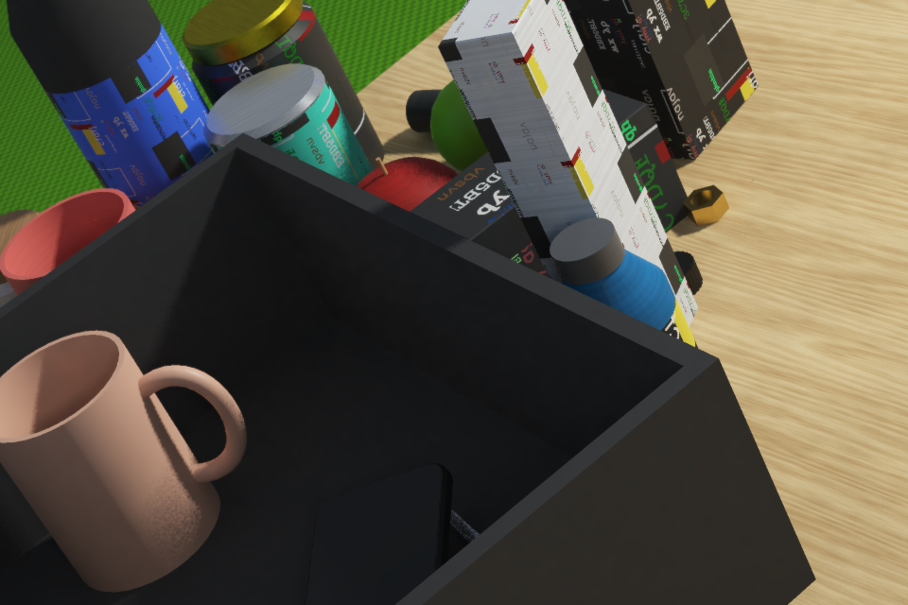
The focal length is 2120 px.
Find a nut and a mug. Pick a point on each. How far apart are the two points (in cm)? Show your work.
Nut: pixel (706, 205), depth: about 108.6 cm
Mug: pixel (112, 458), depth: about 100.1 cm
Offset in the image plane: about 31.6 cm
Depth offset = 108.6 - 100.1 = 8.5 cm
Distance = sqrt(offset in the image plane^2 + depth offset^2) = sqrt(31.6^2 + 8.5^2) = 32.7 cm
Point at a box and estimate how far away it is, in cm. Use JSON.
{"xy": [552, 129], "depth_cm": 92.9}
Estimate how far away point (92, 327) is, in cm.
108.9
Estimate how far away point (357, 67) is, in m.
3.271
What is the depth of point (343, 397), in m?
1.096
